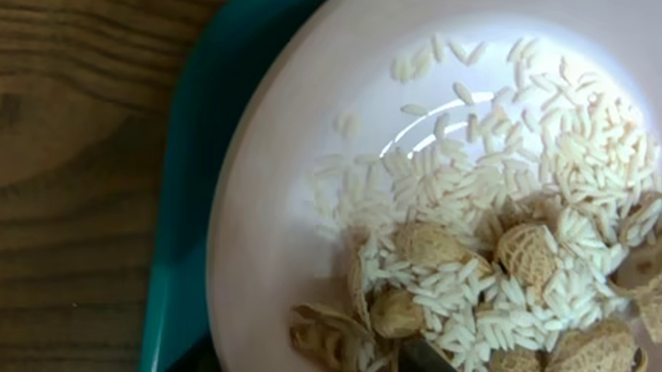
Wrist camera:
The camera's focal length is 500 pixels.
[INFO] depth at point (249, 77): 11 centimeters.
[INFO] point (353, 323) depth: 11 centimeters.
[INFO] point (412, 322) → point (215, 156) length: 6 centimeters.
